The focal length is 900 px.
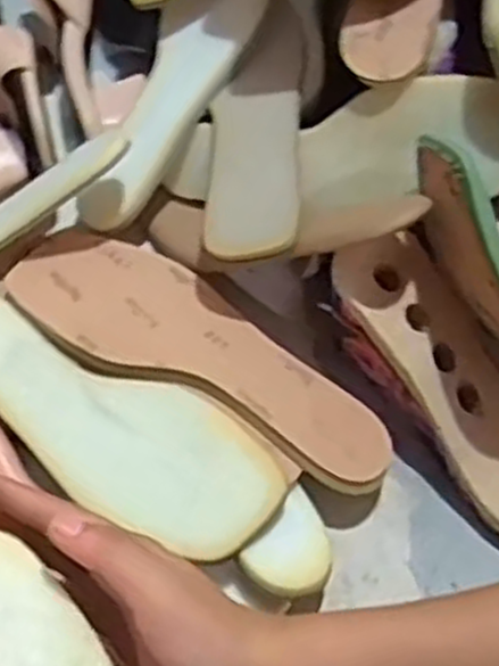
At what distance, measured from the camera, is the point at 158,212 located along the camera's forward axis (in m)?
0.612

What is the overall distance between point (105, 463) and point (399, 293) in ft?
0.626

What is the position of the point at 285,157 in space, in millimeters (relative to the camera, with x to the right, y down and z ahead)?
(22, -107, 543)

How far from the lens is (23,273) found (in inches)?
21.56

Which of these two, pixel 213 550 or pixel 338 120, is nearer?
pixel 213 550

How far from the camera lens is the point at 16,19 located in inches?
27.28

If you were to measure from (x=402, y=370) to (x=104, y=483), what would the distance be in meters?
0.177

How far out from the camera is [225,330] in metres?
0.549

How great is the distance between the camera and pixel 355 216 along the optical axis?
1.662 feet

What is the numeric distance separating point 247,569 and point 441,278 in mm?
198

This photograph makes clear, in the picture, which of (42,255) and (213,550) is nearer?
(213,550)

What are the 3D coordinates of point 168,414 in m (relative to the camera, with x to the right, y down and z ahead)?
(-0.045, 0.044, 0.506)

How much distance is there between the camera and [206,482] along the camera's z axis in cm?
49.3

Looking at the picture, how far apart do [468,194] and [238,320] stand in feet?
0.543

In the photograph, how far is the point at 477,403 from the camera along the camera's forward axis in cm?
54.4

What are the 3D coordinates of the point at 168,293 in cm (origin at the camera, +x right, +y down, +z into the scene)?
(-5.0, -2.5, 55.9)

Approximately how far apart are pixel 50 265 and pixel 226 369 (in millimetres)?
128

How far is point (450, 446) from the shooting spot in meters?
0.527

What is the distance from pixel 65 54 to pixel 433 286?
1.014 feet

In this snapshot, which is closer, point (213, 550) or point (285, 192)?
point (213, 550)

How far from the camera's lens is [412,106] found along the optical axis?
20.40 inches
